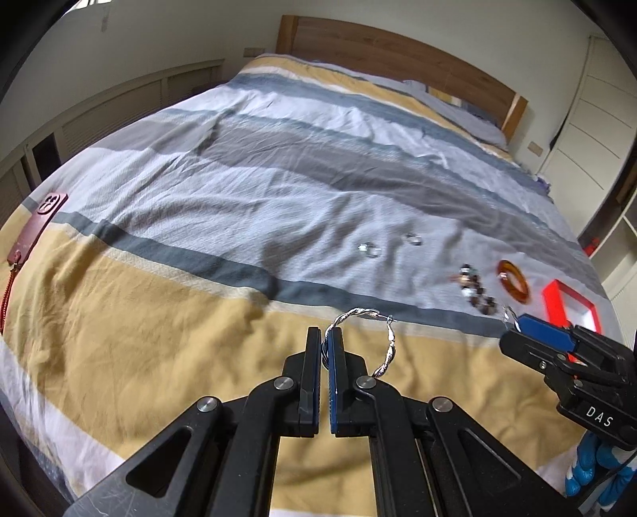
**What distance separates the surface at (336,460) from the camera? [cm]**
13.5

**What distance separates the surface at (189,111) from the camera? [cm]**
47.8

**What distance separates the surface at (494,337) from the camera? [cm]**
23.0

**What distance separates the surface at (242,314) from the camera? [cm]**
19.2

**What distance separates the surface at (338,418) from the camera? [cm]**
6.8

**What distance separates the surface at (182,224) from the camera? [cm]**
23.2

